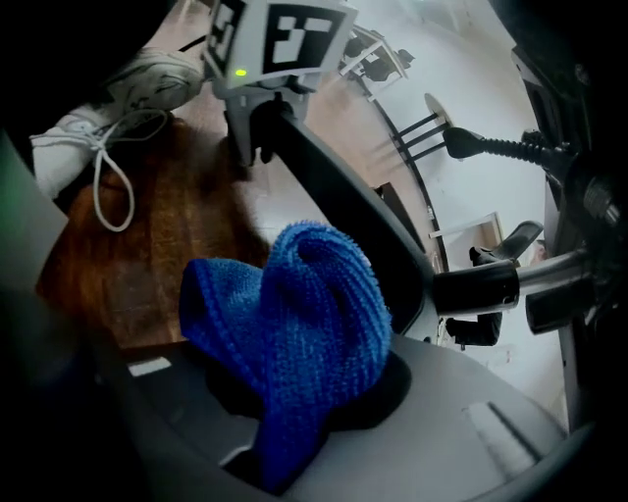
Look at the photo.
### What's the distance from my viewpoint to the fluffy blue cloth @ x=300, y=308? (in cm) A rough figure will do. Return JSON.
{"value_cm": 5}

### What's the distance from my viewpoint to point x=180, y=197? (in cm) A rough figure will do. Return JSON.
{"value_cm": 14}

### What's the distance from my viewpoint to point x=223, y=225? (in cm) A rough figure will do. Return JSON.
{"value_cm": 17}

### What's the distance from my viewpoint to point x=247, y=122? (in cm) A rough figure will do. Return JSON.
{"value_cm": 12}

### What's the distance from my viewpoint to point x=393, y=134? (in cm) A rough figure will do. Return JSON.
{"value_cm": 173}

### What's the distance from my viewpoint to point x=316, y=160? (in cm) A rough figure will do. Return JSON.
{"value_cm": 13}

